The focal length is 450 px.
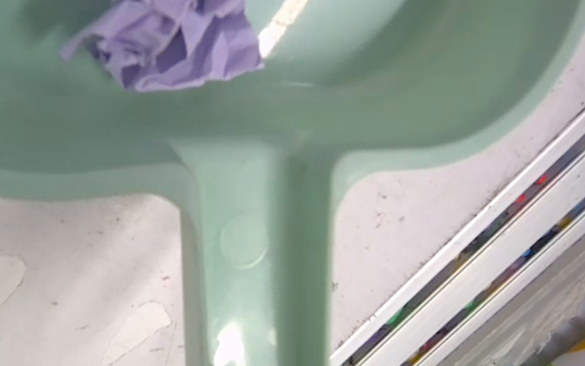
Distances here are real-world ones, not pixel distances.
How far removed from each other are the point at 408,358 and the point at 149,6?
0.199 metres

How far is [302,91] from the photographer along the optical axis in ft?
0.355

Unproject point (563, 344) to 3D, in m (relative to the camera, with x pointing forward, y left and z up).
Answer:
(0.259, -0.131, -0.075)

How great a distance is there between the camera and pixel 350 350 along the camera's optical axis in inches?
7.87

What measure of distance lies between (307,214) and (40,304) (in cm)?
9.1

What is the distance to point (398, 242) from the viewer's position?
0.173m

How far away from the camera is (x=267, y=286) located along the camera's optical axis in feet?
0.291

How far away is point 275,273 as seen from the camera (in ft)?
0.290

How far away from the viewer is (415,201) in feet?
0.545

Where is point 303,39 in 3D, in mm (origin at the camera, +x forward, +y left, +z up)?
(108, -2, 32)

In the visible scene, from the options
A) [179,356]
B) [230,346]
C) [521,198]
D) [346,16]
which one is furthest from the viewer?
[521,198]

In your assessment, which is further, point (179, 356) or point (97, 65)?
point (179, 356)

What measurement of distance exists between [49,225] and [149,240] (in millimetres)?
29

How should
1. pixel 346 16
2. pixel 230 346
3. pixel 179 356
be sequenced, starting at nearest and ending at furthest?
pixel 230 346 < pixel 346 16 < pixel 179 356

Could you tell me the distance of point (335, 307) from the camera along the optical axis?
17.7cm

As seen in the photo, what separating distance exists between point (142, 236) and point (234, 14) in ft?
0.235

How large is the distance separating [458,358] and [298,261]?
0.172m

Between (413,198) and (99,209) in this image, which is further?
(413,198)

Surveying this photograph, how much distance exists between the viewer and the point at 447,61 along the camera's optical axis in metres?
0.109

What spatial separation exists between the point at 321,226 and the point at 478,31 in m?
0.059

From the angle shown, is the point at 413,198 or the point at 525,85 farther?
the point at 413,198

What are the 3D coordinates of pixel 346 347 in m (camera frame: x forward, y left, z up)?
(0.196, -0.020, -0.063)

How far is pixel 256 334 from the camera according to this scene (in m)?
0.090
